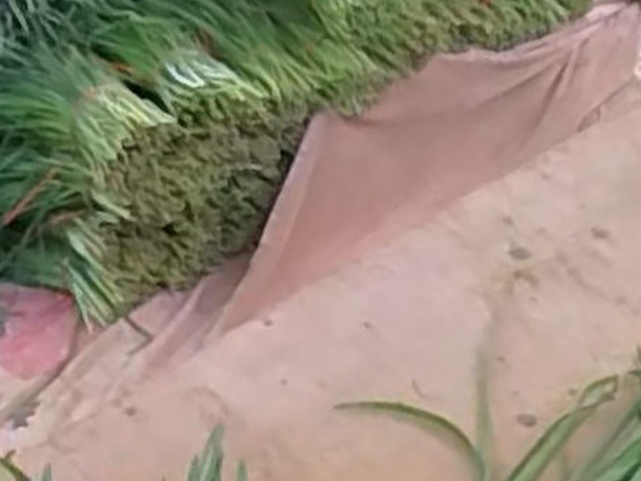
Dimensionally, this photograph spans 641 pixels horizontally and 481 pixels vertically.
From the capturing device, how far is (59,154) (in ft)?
4.568

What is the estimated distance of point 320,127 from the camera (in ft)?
4.891

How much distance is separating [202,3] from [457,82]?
39.3 centimetres

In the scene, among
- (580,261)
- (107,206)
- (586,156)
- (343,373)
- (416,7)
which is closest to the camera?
(343,373)

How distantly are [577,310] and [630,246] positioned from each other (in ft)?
0.291

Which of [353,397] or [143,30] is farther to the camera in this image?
[143,30]

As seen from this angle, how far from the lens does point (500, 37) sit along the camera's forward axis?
1.635m

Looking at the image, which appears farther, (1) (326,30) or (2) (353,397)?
(1) (326,30)

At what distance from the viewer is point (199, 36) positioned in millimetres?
1479

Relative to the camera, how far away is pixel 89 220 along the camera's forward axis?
135.5 centimetres

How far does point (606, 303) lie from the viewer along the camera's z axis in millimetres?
748

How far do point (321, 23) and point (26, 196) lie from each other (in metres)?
0.461

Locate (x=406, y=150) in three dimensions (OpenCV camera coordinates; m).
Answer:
(0.124, -0.133, 1.600)

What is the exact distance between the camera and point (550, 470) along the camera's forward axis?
580 millimetres

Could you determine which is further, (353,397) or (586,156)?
(586,156)

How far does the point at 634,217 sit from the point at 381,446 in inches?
12.80

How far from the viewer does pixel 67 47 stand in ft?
4.670

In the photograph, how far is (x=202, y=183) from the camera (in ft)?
4.579

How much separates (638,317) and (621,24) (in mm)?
1208

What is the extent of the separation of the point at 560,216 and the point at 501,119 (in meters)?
0.863

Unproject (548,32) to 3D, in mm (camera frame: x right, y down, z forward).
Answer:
(348, -321, 1682)

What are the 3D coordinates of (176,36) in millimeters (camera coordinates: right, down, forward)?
(-191, -271, 1414)

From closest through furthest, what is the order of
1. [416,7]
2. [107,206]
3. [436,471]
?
1. [436,471]
2. [107,206]
3. [416,7]
